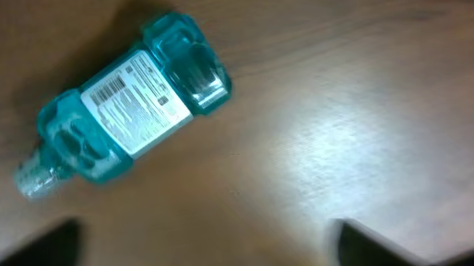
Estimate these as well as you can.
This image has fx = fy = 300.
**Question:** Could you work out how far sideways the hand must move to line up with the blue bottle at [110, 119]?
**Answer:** Left by 6.9 centimeters

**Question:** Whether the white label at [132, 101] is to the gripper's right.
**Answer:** No

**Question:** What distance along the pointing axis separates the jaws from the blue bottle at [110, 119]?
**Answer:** Approx. 12.1 centimeters

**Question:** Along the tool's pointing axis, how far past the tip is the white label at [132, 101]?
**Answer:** Approx. 12.8 centimeters

